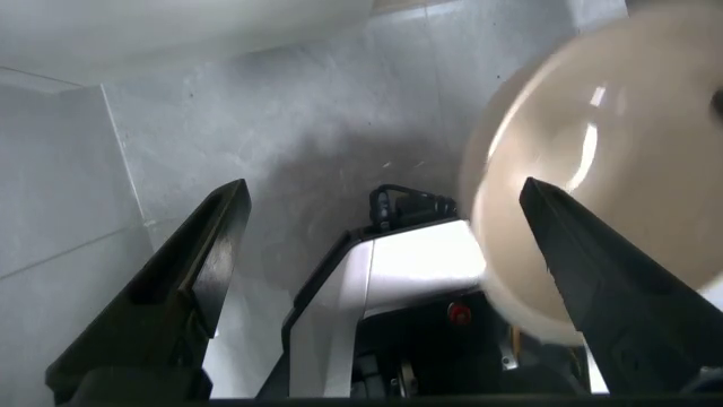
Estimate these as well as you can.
Query: the depth at the surface at (x=130, y=114)?
A. 0.63 metres
B. 1.23 metres
C. 0.32 metres
Result: A. 0.63 metres
Query: Which has the lower depth value, the surface at (x=415, y=258) or the surface at (x=419, y=120)?
A. the surface at (x=419, y=120)
B. the surface at (x=415, y=258)
Result: B. the surface at (x=415, y=258)
Query: Depth estimate for the surface at (x=171, y=165), please.
A. 0.65 metres
B. 1.03 metres
Result: A. 0.65 metres
Query: depth of the surface at (x=365, y=118)
A. 0.66 metres
B. 1.26 metres
C. 0.35 metres
Result: A. 0.66 metres
